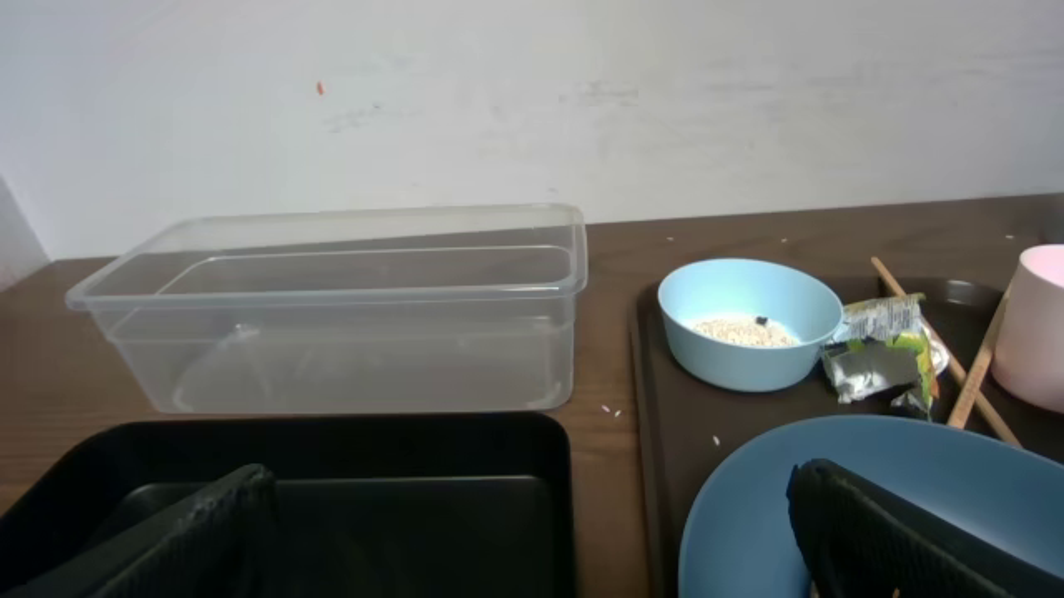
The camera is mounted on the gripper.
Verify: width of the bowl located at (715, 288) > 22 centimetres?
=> no
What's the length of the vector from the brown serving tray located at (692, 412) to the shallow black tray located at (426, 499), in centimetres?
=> 17.2 centimetres
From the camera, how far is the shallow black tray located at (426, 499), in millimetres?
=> 299 millimetres
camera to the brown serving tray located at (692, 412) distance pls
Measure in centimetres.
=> 34.6 centimetres
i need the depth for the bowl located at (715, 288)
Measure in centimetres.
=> 41.9 centimetres
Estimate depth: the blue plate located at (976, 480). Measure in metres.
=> 0.248 metres
